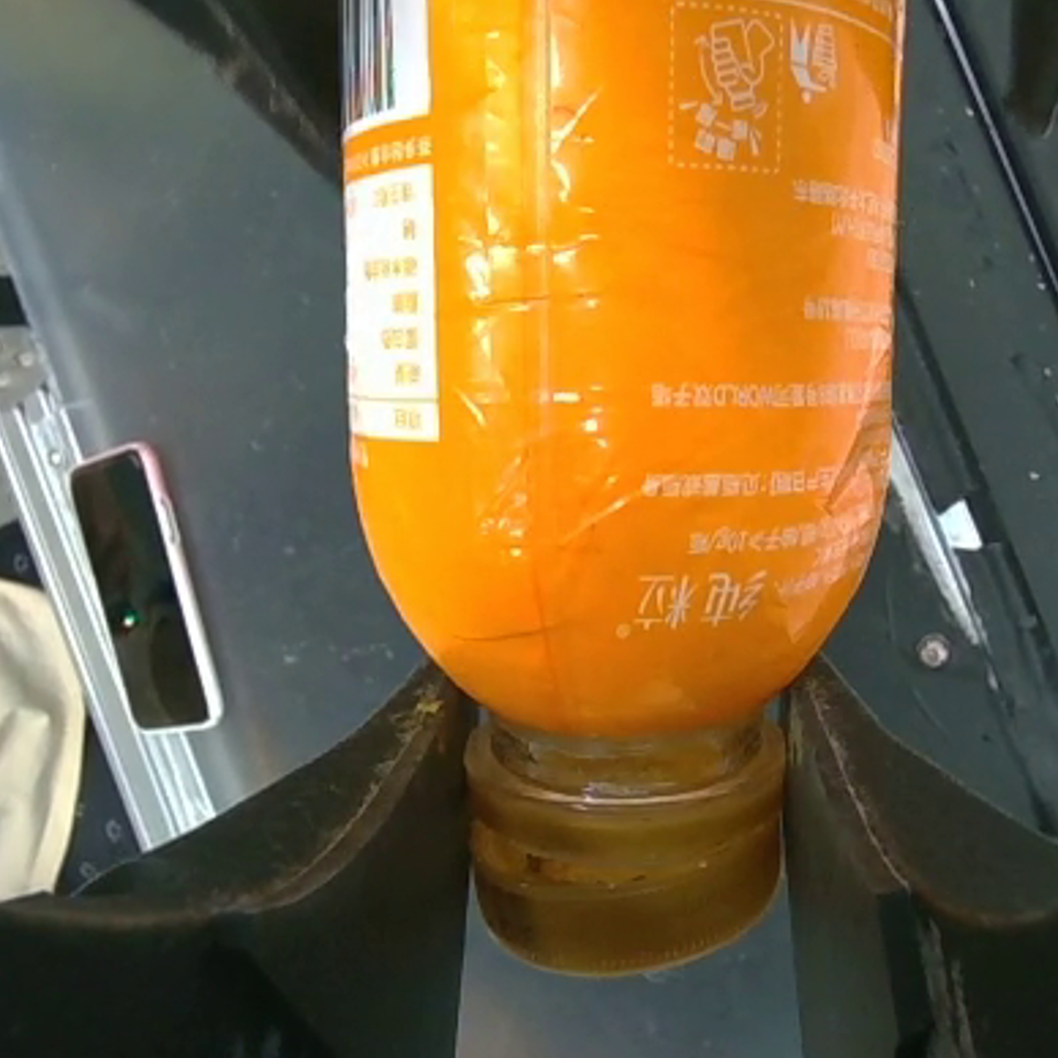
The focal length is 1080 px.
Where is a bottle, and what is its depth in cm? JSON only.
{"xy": [623, 64], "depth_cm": 9.4}
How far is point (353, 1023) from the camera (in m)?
0.072
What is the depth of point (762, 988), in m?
0.414
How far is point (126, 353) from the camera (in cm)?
55.9
